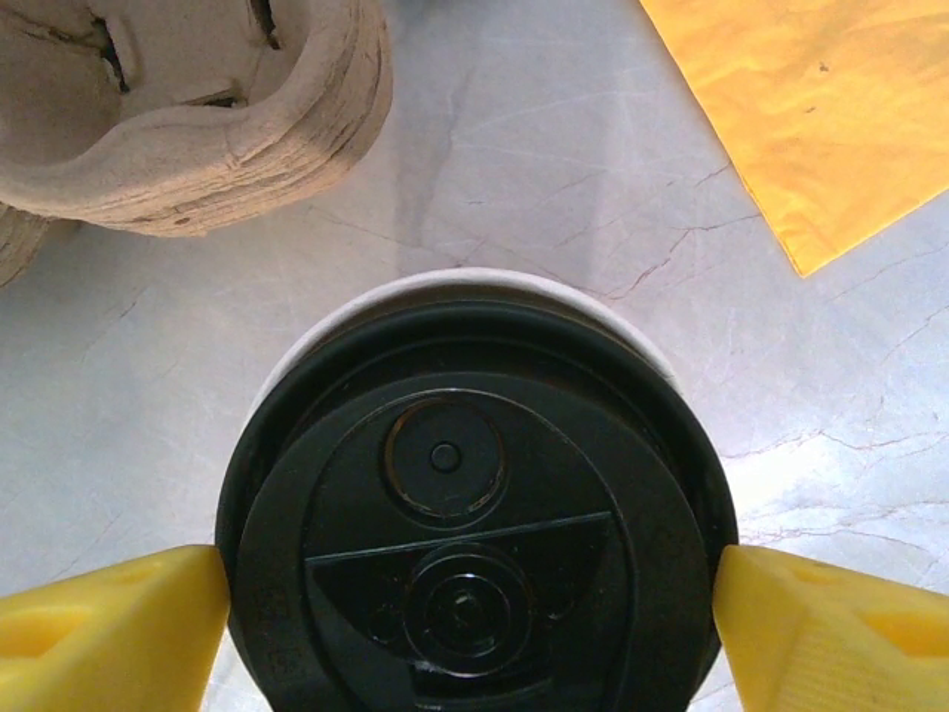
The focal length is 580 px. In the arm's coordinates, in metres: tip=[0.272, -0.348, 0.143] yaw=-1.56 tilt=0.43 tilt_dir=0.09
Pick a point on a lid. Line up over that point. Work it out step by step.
Lid: at (476, 515)
Where the gripper would land: (471, 578)
Error right in the picture ≈ 0.001 m
Error up in the picture ≈ 0.012 m
Picture right, in the arm's axes = (cos(yaw), sin(yaw)) = (cos(-1.56), sin(-1.56)) = (0.011, -1.000)
Picture up, in the arm's axes = (-sin(yaw), cos(yaw)) = (1.000, 0.011)
Move = error right * picture right + error up * picture up = 0.001 * (0.011, -1.000) + 0.012 * (1.000, 0.011) = (0.012, -0.001) m
Goal = tip + move = (0.272, -0.348) + (0.012, -0.001) = (0.284, -0.349) m
Length of the move = sqrt(0.012^2 + (-0.001)^2) = 0.012 m
Lined up before moving (within 0.02 m)? 0.012 < 0.02, so yes
